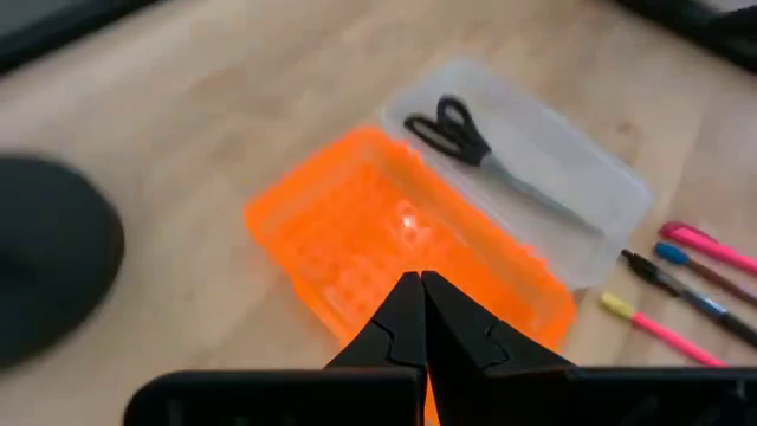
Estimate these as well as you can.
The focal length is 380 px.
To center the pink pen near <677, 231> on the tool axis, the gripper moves 260mm to the right and 76mm down.
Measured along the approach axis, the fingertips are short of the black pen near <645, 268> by 191mm.
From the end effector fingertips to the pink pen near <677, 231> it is 353mm.
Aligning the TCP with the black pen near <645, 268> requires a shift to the right.
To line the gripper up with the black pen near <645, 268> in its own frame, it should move 212mm to the right and 95mm down.
